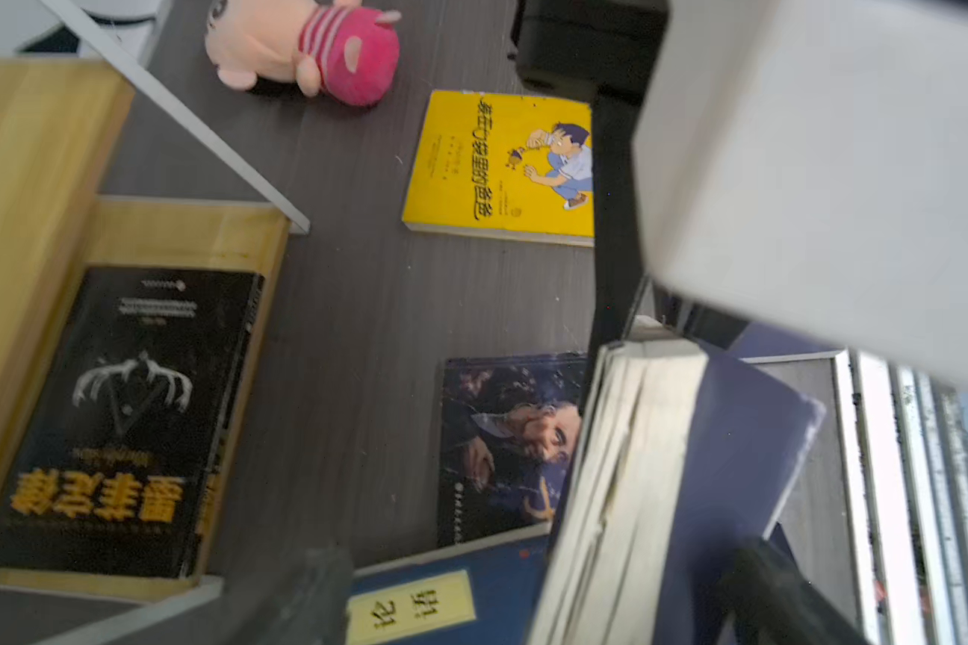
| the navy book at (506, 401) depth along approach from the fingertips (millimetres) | 257 |
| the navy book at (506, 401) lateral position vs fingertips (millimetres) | 20 left |
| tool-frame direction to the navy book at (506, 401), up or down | down |
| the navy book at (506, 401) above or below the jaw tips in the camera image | above |
